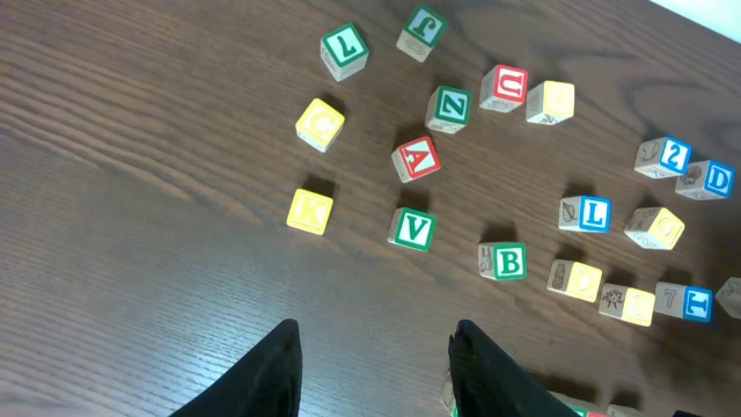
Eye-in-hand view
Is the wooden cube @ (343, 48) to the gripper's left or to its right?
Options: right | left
left

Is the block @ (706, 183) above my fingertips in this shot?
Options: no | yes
yes

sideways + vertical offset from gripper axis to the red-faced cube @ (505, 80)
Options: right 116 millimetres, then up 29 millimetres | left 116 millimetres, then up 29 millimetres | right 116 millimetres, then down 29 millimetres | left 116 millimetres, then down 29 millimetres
right 116 millimetres, then up 29 millimetres

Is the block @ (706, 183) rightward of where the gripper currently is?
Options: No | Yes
Yes

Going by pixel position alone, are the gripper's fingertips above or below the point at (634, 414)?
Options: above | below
above

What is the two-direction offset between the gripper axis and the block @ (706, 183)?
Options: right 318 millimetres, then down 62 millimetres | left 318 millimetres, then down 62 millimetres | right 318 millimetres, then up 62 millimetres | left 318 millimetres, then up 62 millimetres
right 318 millimetres, then down 62 millimetres

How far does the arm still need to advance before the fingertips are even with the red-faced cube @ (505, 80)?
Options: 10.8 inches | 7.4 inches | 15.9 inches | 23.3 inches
10.8 inches

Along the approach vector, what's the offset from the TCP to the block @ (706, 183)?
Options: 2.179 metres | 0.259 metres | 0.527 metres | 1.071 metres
0.259 metres

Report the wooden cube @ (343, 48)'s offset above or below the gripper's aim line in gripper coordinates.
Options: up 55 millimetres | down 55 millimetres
up 55 millimetres

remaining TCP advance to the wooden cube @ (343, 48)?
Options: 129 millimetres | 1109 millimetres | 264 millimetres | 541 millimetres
264 millimetres

